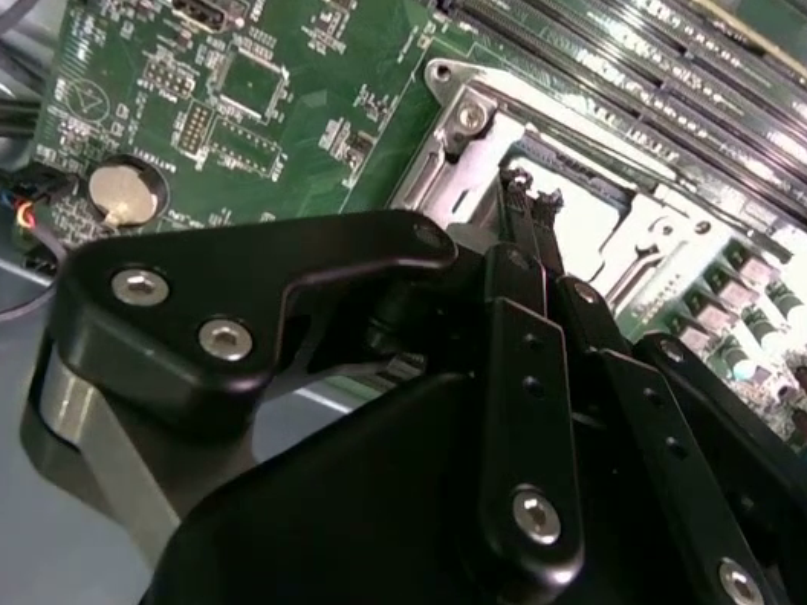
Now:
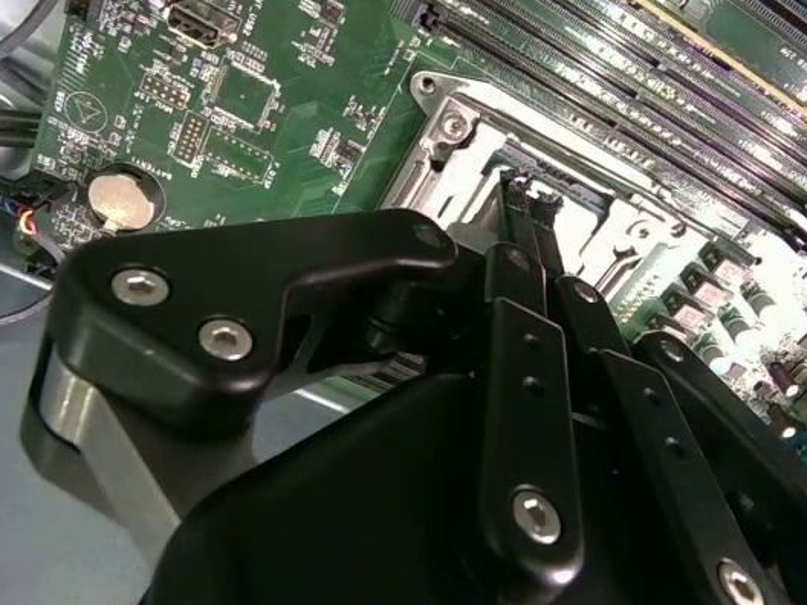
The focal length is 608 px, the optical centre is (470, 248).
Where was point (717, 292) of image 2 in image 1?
[743, 292]
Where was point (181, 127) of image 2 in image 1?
[185, 117]
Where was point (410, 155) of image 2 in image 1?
[423, 146]
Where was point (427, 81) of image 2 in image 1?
[442, 69]
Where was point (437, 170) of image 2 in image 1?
[452, 162]
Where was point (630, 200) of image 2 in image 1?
[653, 196]
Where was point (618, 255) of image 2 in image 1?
[639, 253]
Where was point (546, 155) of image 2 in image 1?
[566, 147]
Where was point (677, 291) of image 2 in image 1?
[700, 291]
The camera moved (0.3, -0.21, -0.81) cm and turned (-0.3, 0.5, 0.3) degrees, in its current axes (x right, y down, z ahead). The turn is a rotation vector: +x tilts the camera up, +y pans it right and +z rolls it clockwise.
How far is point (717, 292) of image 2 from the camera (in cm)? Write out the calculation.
In image 1: (743, 292)
Lens distortion: small
With the camera's turn undone = (743, 292) rotated by (0.3, -0.5, -0.3) degrees = (737, 287)
Disparity in x = 737 - 717 = 20 px
Pixels from centre = 737 - 470 = 267 px
Depth = (focal length * move right - pixels from centre * move ahead) / disparity = (608 * 0.3 - 267 * (-0.81)) / 20 = (182.4 - (-216.27)) / 20 = 398.67 / 20 = 19.9 cm
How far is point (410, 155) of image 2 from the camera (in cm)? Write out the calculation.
In image 1: (423, 146)
Lens distortion: small
With the camera's turn undone = (423, 146) rotated by (0.3, -0.5, -0.3) degrees = (417, 143)
Disparity in y = 143 - 155 = -12 px
Pixels from centre = 143 - 248 = -105 px
Depth = (focal length * move down - pixels from centre * move ahead) / disparity = (608 * (-0.21) - (-105) * (-0.81)) / (-12) = (-127.68 - 85.05) / (-12) = -212.73 / (-12) = 17.7 cm
